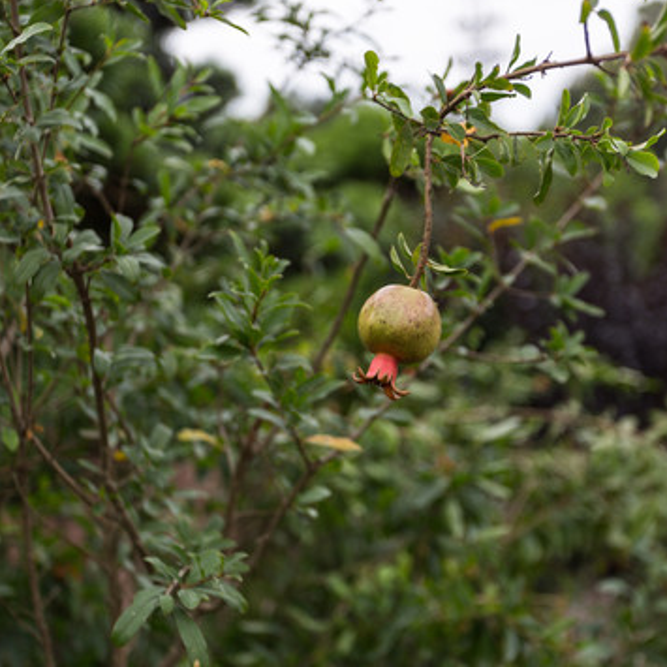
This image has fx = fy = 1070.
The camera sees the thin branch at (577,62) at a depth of 767 millimeters.
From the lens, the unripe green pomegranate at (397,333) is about 725 millimeters away.
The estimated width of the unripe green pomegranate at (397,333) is 57 millimeters.
